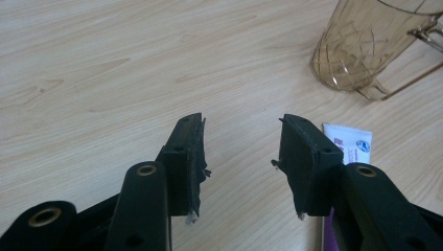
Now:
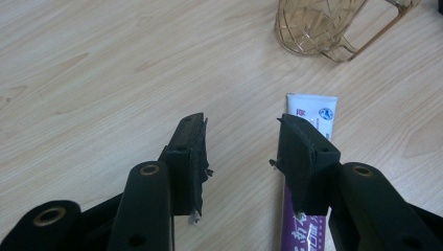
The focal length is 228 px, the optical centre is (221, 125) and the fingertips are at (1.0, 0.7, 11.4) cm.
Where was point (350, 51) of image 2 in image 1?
[382, 92]
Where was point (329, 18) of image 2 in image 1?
[371, 58]
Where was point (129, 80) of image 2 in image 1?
[168, 88]
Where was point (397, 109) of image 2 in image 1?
[427, 151]
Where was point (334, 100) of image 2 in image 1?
[370, 135]
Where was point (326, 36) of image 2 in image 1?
[363, 75]
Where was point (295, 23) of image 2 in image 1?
[337, 59]
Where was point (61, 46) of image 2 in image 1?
[103, 48]
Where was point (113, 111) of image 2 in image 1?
[149, 116]
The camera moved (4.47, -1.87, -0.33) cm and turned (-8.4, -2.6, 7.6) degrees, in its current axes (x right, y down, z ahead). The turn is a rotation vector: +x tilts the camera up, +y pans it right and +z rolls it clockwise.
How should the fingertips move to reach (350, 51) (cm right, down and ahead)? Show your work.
In image 1: (382, 92)
Lens distortion: small
Corrected for the turn = (382, 92) rotated by (8.4, 2.6, -7.6) degrees = (397, 31)
Disparity in x = 397 − 350 = 47 px
Pixels from centre = 397 − 221 = 176 px
Depth = (focal length × move right − pixels from centre × move ahead) ÷ disparity = (228 × 4.47 − 176 × (-0.33)) ÷ 47 = (1019.16 − (-58.08)) ÷ 47 = 1077.24 ÷ 47 = 22.9 cm
Right of the camera ≈ 13.1 cm
Down from the camera ≈ -7.5 cm
Offset = (right, down, depth) − fingertips = (13.1, -7.5, 22.9) − (1.0, 0.7, 11.4) = (12.1, -8.2, 11.5) cm
Between the fingers? no
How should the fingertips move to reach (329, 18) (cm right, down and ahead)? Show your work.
In image 1: (371, 58)
Lens distortion: small
Corrected for the turn = (371, 58) rotated by (8.4, 2.6, -7.6) degrees = (383, -6)
Disparity in x = 383 − 329 = 54 px
Pixels from centre = 383 − 221 = 162 px
Depth = (focal length × move right − pixels from centre × move ahead) ÷ disparity = (228 × 4.47 − 162 × (-0.33)) ÷ 54 = (1019.16 − (-53.46)) ÷ 54 = 1072.62 ÷ 54 = 19.9 cm
Right of the camera ≈ 9.5 cm
Down from the camera ≈ -9.4 cm
Offset = (right, down, depth) − fingertips = (9.5, -9.4, 19.9) − (1.0, 0.7, 11.4) = (8.5, -10.1, 8.5) cm
Between the fingers? no
